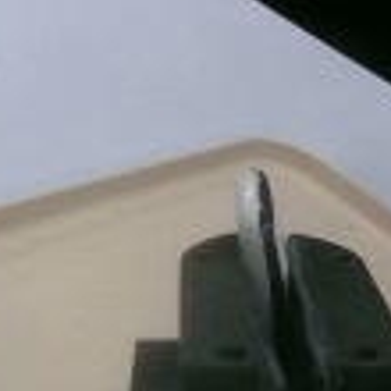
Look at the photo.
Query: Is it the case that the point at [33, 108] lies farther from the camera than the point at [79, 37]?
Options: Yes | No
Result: No
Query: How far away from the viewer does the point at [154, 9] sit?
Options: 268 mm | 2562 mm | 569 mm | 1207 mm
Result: 569 mm
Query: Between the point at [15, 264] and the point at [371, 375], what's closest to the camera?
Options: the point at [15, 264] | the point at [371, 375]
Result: the point at [371, 375]
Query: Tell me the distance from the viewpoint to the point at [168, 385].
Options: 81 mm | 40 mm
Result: 81 mm
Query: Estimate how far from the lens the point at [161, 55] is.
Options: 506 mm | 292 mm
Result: 506 mm
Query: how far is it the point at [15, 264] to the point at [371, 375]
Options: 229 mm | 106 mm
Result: 229 mm
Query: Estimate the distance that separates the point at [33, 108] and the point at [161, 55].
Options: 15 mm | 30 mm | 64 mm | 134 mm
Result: 134 mm
